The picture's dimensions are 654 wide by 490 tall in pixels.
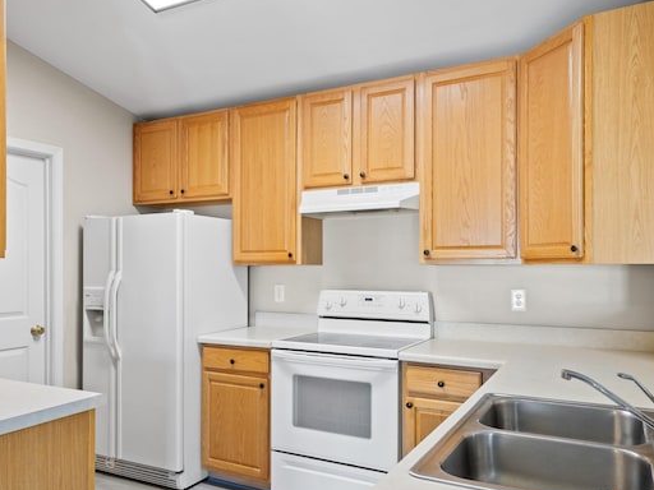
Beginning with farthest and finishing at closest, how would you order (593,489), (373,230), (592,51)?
(373,230) → (592,51) → (593,489)

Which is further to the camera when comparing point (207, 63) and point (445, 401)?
point (207, 63)

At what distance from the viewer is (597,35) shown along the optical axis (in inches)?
88.0

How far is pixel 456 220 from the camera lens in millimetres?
2736

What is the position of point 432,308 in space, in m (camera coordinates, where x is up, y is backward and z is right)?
(-0.35, -3.06, 0.59)

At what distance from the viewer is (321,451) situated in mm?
2718

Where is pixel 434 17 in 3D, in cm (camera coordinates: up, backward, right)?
(104, -255, 49)

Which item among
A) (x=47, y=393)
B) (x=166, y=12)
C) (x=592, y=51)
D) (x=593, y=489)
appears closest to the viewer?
(x=593, y=489)

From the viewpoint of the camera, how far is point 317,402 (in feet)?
9.02

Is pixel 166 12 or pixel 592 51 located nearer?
pixel 592 51

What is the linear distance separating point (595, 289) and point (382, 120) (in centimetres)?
137

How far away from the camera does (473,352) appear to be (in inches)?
100

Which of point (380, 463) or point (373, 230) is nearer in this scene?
point (380, 463)

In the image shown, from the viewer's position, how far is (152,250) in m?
3.09

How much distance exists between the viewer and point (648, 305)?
8.56 ft

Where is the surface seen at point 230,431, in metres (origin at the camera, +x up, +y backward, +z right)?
(-1.04, -3.01, -0.54)

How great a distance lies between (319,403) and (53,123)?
2.30 metres

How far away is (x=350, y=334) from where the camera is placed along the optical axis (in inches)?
125

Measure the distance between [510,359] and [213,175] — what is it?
2.07 m

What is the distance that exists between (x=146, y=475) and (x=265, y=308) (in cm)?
121

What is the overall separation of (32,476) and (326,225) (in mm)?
2183

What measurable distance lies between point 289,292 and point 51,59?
6.56 ft

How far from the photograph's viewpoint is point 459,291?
3.03 meters
